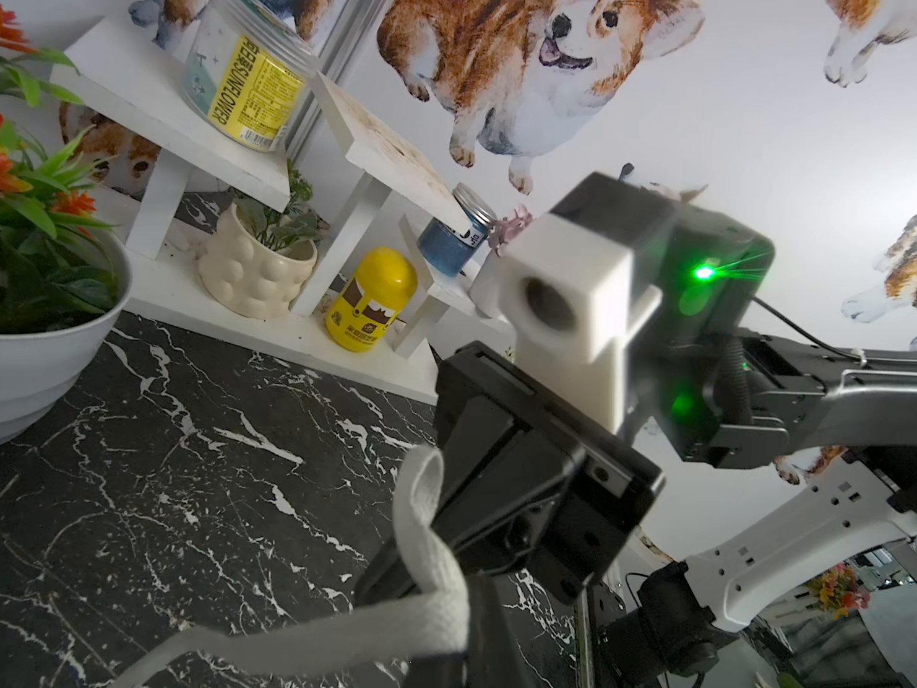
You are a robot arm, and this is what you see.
Looking at the image, is the white pot located at 252,280 situated on the gripper's left or right?
left
Along the gripper's forward direction, how far do the fingertips have left to the white pot located at 252,280 in centimetres? Digits only.
34.6
What's the distance from my viewpoint to the yellow container located at 379,290 in centimetres? Digits only.
48.8
How far do I shift left or right to line up with the yellow container located at 379,290 in centimetres?
left 10.4
